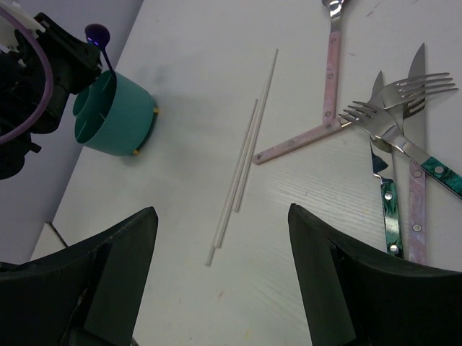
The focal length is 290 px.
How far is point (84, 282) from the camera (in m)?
0.077
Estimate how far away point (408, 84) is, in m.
0.261
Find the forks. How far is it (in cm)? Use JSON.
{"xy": [378, 124], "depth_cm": 26.2}
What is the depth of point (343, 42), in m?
0.331
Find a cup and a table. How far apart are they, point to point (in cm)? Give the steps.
Cup: pixel (116, 114), depth ≈ 46.9 cm
Table: pixel (180, 287), depth ≈ 38.5 cm
Difference in the image plane ≈ 28.0 cm
Depth difference = 46.9 - 38.5 = 8.4 cm
Straight-line distance = √(difference in the image plane² + depth difference²) = √(28.0² + 8.4²) = 29.2 cm
